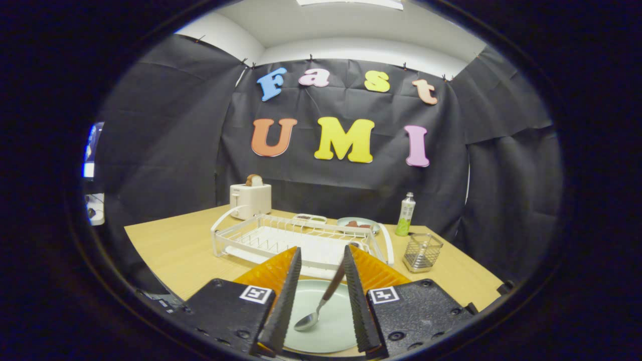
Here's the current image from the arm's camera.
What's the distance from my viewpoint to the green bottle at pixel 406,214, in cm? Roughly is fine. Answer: around 61 centimetres
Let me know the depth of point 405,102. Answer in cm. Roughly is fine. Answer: around 84 centimetres
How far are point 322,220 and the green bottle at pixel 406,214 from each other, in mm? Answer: around 379 millimetres
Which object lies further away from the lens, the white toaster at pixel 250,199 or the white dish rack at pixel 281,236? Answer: the white toaster
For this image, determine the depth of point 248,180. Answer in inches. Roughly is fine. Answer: around 27 inches
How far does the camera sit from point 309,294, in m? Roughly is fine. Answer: around 0.23 metres
